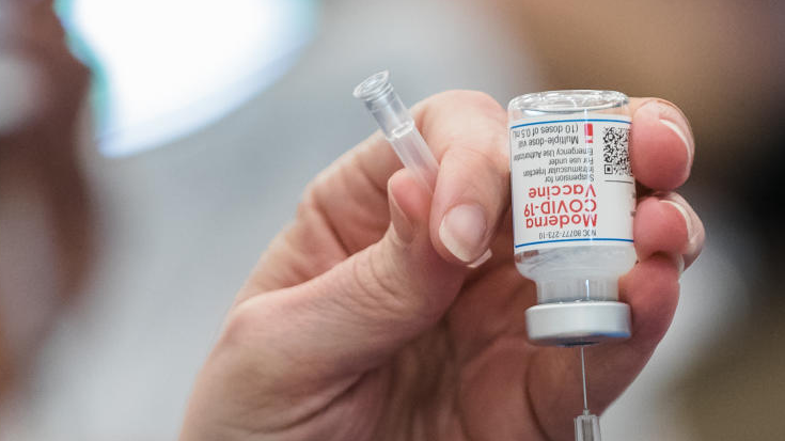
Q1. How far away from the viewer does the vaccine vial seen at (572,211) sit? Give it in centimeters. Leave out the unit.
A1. 25.6

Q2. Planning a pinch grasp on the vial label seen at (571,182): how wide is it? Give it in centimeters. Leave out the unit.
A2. 2.4

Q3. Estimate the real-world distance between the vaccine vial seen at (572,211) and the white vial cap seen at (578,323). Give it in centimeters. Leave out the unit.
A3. 2.1

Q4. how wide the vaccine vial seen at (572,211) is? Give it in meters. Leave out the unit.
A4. 0.023

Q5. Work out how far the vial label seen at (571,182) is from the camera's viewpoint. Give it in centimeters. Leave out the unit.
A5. 25.7

